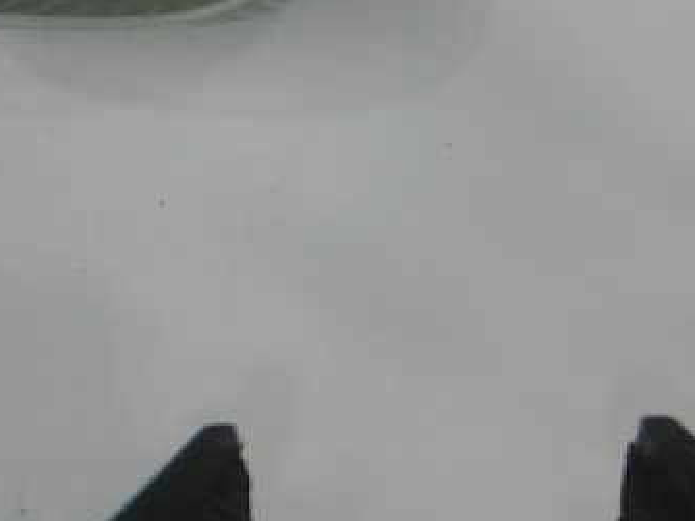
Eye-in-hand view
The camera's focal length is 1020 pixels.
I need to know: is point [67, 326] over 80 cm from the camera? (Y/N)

N

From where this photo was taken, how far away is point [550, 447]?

around 31.7 cm

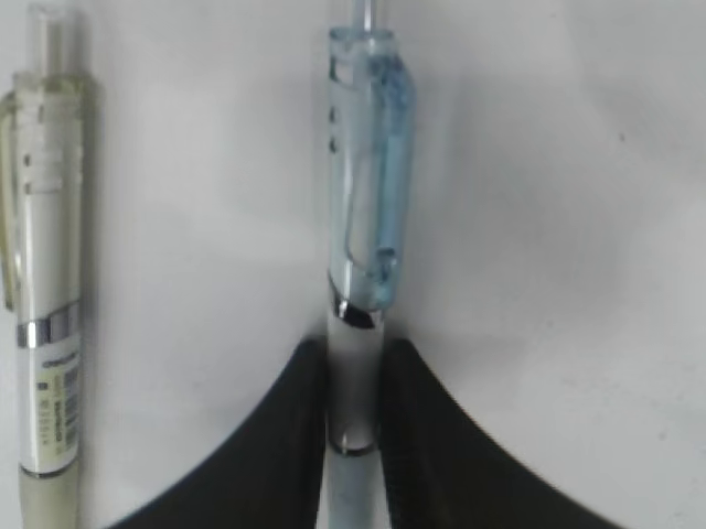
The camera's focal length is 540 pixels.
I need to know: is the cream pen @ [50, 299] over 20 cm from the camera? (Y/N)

N

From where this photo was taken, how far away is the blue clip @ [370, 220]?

around 10.0 cm

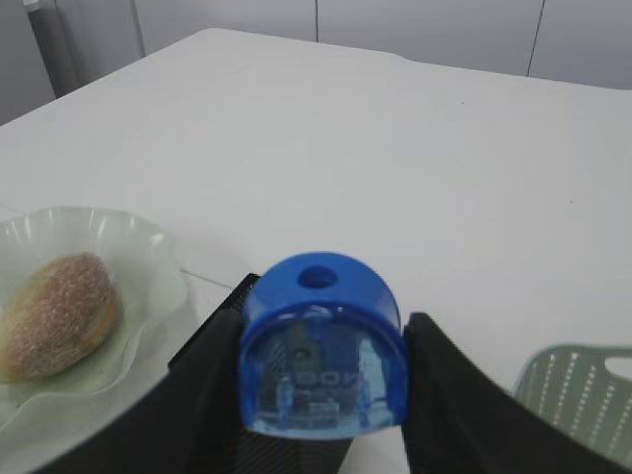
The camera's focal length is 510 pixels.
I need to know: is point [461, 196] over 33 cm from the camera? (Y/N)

Y

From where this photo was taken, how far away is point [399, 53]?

around 98.8 cm

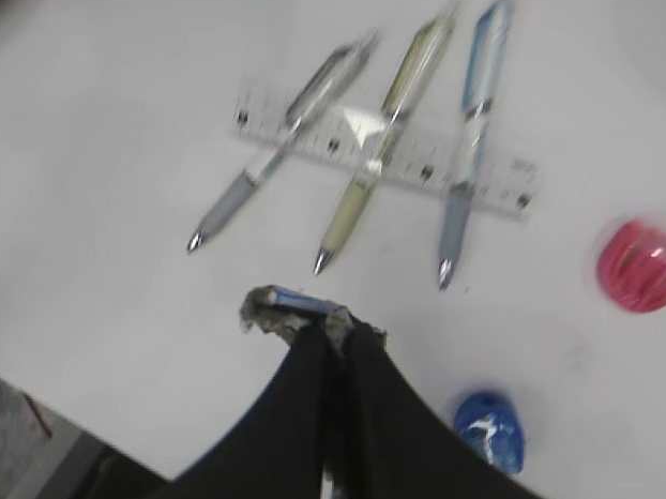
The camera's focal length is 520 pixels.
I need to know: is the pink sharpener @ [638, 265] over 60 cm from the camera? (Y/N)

N

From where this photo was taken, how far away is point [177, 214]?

around 30.3 cm

